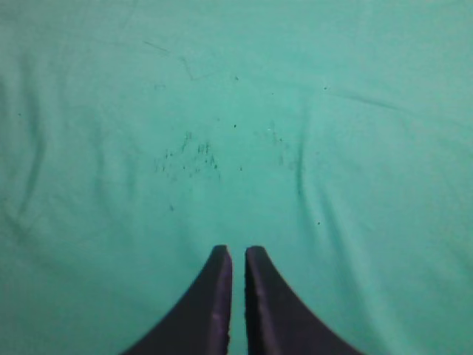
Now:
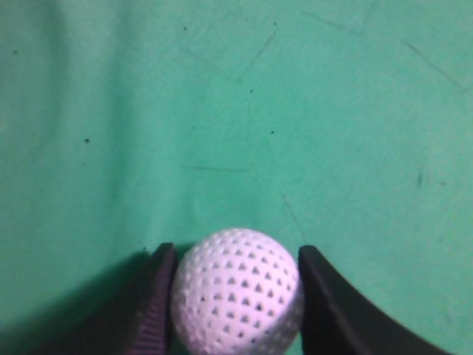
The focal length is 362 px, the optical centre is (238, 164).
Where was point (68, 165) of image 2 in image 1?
[8, 122]
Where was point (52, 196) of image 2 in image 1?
[3, 135]
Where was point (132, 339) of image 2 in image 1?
on the gripper
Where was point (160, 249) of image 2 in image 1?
on the gripper
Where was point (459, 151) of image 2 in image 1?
[177, 70]
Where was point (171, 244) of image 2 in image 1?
on the gripper
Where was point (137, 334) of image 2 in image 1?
on the gripper
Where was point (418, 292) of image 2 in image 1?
[166, 123]
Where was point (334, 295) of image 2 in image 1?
on the gripper
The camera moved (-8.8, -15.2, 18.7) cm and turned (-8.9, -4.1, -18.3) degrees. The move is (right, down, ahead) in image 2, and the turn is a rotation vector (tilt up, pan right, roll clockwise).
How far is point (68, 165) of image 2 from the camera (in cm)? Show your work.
Same point in image 1: (8, 122)
Lens distortion: small
Corrected for the turn = (8, 122) rotated by (8.9, 4.1, 18.3) degrees = (67, 0)
Parallax in y = 0 - 165 = -165 px
Pixels from centre = 0 - 164 = -164 px
Depth = (focal length * move down - pixels from centre * move ahead) / parallax = (362 * (-15.2) - (-164) * 18.7) / (-165) = (-5502.4 - (-3066.8)) / (-165) = -2435.6 / (-165) = 14.8 cm
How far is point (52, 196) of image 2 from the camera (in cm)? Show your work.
Same point in image 1: (3, 135)
Lens distortion: small
Corrected for the turn = (3, 135) rotated by (8.9, 4.1, 18.3) degrees = (59, 11)
Parallax in y = 11 - 196 = -185 px
Pixels from centre = 11 - 164 = -153 px
Depth = (focal length * move down - pixels from centre * move ahead) / parallax = (362 * (-15.2) - (-153) * 18.7) / (-185) = (-5502.4 - (-2861.1)) / (-185) = -2641.3 / (-185) = 14.3 cm
